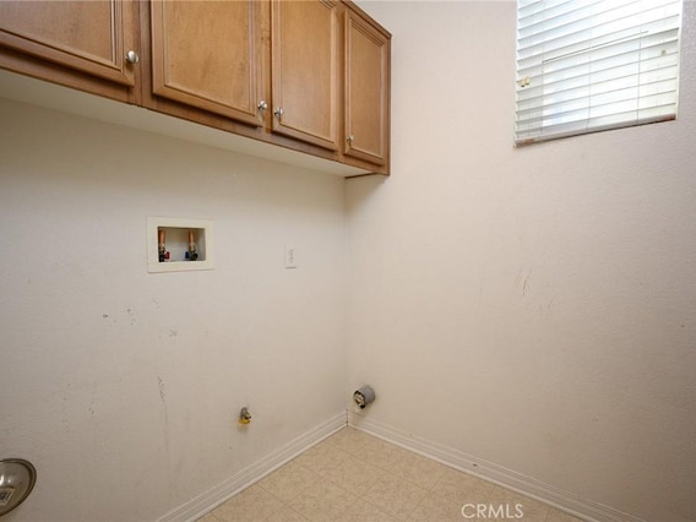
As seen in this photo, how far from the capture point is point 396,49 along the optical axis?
1.81 metres

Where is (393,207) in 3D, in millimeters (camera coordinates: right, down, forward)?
(254, -291, 1856)

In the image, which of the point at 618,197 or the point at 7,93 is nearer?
the point at 7,93

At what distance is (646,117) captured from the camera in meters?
1.20

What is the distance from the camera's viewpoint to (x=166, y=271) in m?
1.31

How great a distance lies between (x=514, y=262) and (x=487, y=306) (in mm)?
240

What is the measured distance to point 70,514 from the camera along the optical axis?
111cm

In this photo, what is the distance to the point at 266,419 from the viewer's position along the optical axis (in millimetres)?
1684

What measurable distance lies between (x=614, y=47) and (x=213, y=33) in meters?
1.44

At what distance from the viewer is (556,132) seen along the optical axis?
138 centimetres

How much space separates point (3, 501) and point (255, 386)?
2.77 feet

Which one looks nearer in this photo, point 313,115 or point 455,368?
point 313,115

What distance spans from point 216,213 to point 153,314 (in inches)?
18.4

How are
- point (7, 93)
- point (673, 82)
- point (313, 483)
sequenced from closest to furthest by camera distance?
point (7, 93)
point (673, 82)
point (313, 483)

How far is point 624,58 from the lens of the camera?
1.24 m

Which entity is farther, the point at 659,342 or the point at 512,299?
the point at 512,299

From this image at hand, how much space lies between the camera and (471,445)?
5.46 feet

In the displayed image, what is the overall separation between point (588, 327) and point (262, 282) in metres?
1.42

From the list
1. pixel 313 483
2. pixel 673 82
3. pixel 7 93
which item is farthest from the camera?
pixel 313 483

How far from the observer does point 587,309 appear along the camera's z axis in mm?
1342

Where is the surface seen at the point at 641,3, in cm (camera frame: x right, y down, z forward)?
(107, -94, 121)

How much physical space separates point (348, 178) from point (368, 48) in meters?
0.67

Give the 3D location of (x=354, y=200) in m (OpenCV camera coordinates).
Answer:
(0.04, -0.36, 2.03)
